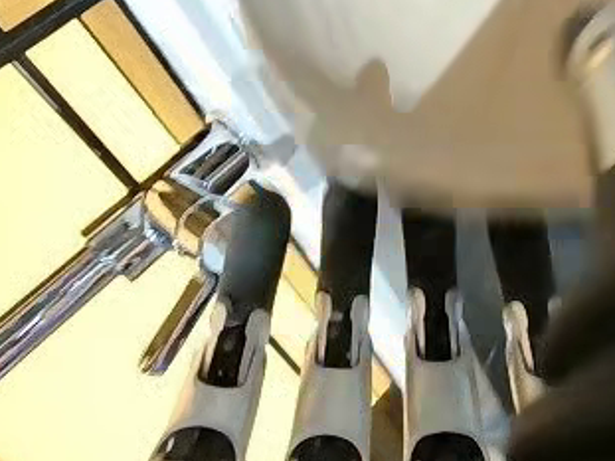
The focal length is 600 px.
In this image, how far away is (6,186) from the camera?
0.396m

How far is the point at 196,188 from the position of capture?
13.18 inches

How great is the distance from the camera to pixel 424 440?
106 mm

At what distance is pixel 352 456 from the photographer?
0.347 feet

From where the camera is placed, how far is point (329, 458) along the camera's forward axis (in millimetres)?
105
